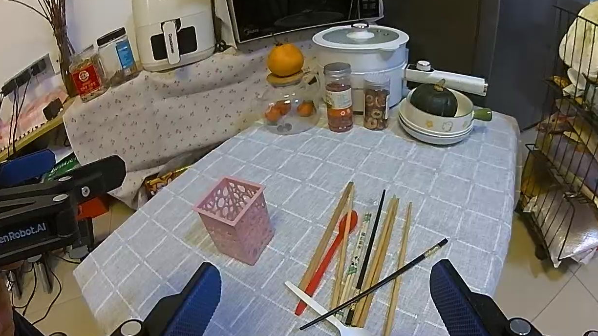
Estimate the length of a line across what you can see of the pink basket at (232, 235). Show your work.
Actual size ≈ 11.5 cm
Edge pixels: (211, 190), (267, 244)
Size in pixels = √((267 - 211)² + (244 - 190)²) = 78 px
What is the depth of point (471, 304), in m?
0.085
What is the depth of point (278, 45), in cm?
59.8
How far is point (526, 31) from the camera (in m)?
0.698
